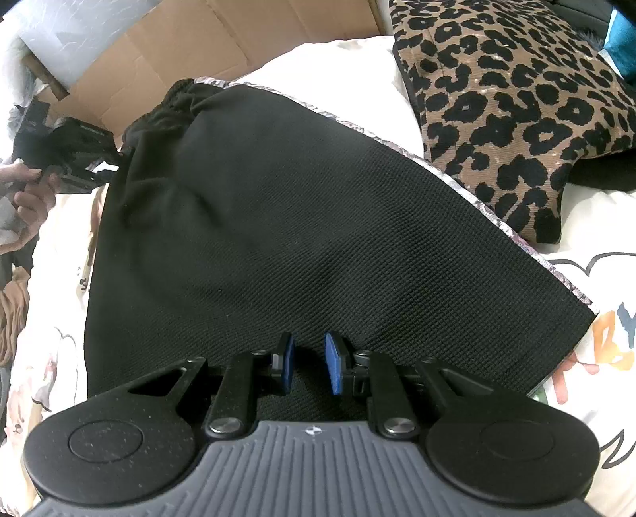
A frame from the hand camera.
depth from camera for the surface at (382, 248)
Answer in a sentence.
I'd say 170 millimetres.
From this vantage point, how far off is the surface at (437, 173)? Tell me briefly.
165 millimetres or so.
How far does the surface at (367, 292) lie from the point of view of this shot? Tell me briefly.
Estimated at 164 millimetres.
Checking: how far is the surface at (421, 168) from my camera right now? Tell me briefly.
Somewhere near 172 millimetres.
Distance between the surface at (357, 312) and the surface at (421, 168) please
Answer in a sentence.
It comes to 99 millimetres.
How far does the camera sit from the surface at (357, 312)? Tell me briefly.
163 millimetres from the camera.
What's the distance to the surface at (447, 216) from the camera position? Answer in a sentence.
The depth is 158 millimetres.
